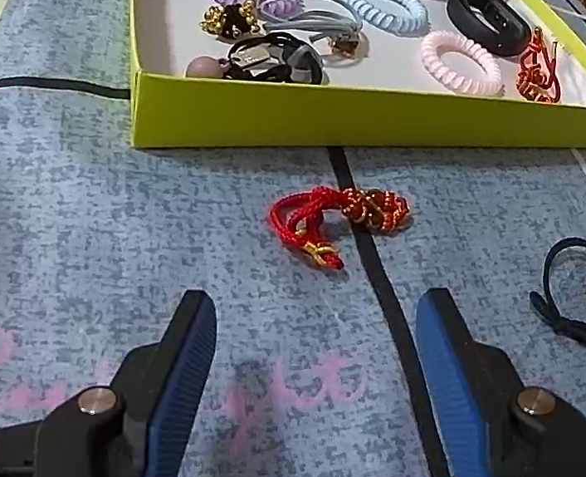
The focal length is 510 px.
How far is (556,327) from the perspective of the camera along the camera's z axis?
0.598ft

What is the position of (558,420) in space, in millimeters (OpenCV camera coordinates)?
(43, 32, 73)

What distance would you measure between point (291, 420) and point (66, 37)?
18.4cm

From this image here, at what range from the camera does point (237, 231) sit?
0.171 meters

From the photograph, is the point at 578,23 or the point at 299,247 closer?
the point at 299,247

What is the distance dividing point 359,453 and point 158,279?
0.079m

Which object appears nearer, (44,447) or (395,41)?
(44,447)

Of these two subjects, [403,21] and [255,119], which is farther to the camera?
[403,21]

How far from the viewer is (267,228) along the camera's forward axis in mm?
175

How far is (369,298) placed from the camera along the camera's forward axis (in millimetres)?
170

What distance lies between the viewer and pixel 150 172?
6.86 inches

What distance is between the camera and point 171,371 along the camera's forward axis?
0.296 feet

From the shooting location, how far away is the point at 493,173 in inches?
8.90

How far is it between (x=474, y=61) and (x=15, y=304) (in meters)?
0.269

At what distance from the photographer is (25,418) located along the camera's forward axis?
0.117 m

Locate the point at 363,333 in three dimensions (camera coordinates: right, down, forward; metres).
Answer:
(0.022, 0.031, 0.161)

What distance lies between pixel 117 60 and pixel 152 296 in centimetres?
11.4

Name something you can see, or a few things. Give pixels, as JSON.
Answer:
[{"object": "red knotted bracelet", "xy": [371, 208]}]
